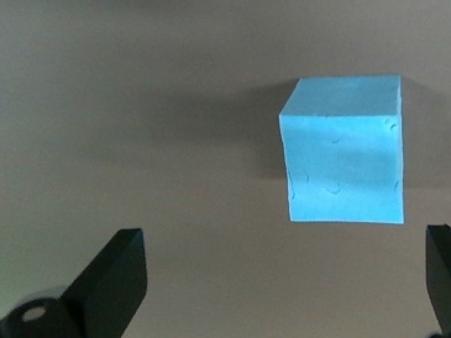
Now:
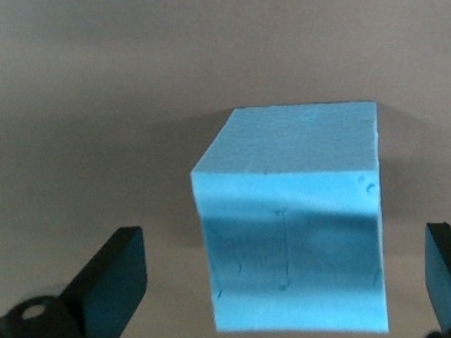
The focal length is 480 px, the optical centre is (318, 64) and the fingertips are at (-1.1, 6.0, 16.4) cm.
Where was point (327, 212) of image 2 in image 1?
[365, 143]
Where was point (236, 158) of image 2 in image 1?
[306, 108]
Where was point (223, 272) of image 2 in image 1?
[296, 180]
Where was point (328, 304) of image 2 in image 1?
[364, 205]
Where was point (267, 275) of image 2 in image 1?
[325, 183]
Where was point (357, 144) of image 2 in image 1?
[386, 101]
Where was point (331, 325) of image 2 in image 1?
[366, 219]
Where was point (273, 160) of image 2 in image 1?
[331, 109]
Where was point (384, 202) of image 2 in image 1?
[406, 149]
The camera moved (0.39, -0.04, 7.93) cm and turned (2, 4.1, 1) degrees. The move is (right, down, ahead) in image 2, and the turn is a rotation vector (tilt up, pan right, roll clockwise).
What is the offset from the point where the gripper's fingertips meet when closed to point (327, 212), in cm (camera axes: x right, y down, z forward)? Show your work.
Same point in image 1: (365, 143)
Lens distortion: small
Corrected for the turn = (365, 143) rotated by (-2, -4.1, -1) degrees = (332, 159)
Shift in y = 159 - 212 = -53 px
Pixels from centre = 159 - 64 = 95 px
Depth = (focal length * move down - pixels from centre * move ahead) / shift = (480 * (-0.04) - 95 * 7.93) / (-53) = (-19.2 - 753.35) / (-53) = -772.55 / (-53) = 14.6 cm
Right of the camera = (x - centre x) * depth / focal length = (327 - 318) * 14.6 / 480 = 0.3 cm
Down from the camera = (y - centre y) * depth / focal length = (212 - 64) * 14.6 / 480 = 4.5 cm
From the fingertips = (right, down, depth) - fingertips = (0.3, 4.5, 14.6) - (-1.1, 6.0, 16.4) = (1.4, -1.5, -1.8) cm
Between the fingers? maybe
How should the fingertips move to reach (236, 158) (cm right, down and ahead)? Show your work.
Same point in image 1: (306, 108)
Lens distortion: small
Corrected for the turn = (306, 108) rotated by (-2, -4.1, -1) degrees = (272, 126)
Shift in x = 272 - 236 = 36 px
Pixels from centre = 272 - 318 = -46 px
Depth = (focal length * move right - pixels from centre * move ahead) / shift = (480 * 0.39 - (-46) * 7.93) / 36 = (187.2 - (-364.78)) / 36 = 551.98 / 36 = 15.3 cm
Right of the camera = (x - centre x) * depth / focal length = (236 - 318) * 15.3 / 480 = -2.6 cm
Down from the camera = (y - centre y) * depth / focal length = (158 - 64) * 15.3 / 480 = 3.0 cm
From the fingertips = (right, down, depth) - fingertips = (-2.6, 3.0, 15.3) - (-1.1, 6.0, 16.4) = (-1.5, -3.0, -1.1) cm
Between the fingers? no
